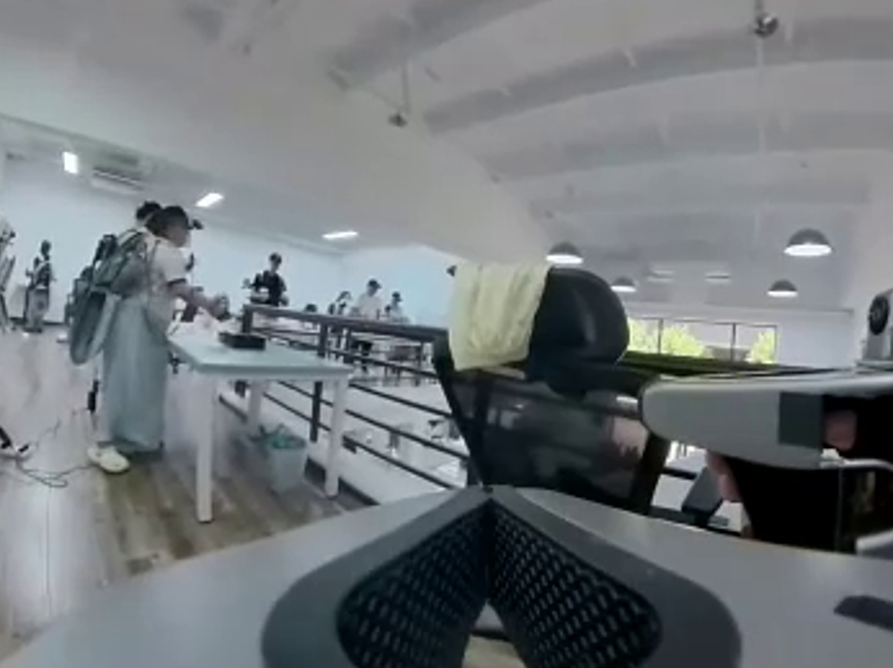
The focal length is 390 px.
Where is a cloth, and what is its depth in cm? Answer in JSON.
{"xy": [496, 297], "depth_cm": 53.5}
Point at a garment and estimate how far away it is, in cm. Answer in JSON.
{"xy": [135, 349], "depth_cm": 184.4}
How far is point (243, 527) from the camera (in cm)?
148.4
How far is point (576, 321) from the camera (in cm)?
59.1
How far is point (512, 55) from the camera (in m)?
3.381
